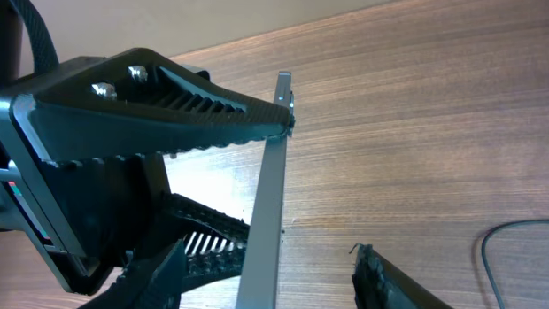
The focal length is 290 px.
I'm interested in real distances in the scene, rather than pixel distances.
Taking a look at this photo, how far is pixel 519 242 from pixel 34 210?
463 millimetres

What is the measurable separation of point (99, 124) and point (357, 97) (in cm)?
44.1

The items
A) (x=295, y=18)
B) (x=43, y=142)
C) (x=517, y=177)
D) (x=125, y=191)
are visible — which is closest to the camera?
(x=43, y=142)

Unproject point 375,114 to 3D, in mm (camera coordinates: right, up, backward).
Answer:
(159, 63, -457)

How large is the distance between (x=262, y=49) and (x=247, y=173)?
0.258 meters

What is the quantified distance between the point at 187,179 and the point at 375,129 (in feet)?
1.114

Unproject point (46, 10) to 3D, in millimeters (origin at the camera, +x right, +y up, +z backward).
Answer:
(-432, 274, -531)

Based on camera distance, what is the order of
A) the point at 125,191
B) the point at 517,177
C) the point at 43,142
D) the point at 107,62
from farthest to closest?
the point at 517,177 > the point at 125,191 > the point at 107,62 > the point at 43,142

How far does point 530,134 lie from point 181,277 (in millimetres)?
474

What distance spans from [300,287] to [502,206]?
0.927ft

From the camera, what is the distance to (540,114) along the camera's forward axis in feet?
1.267

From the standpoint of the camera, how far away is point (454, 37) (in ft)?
1.504

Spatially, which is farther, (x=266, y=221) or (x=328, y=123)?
(x=328, y=123)

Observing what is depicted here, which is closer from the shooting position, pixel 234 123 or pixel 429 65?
pixel 234 123

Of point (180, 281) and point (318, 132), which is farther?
point (318, 132)

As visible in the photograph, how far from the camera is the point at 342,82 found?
495 mm

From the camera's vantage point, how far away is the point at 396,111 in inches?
17.67

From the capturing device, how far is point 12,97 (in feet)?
0.275

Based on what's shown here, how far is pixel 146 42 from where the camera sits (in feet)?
2.005

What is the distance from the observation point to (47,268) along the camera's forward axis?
560mm

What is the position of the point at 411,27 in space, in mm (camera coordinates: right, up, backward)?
(233, 216, -488)

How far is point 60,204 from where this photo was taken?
4.05 inches

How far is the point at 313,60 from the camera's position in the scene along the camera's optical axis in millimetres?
528
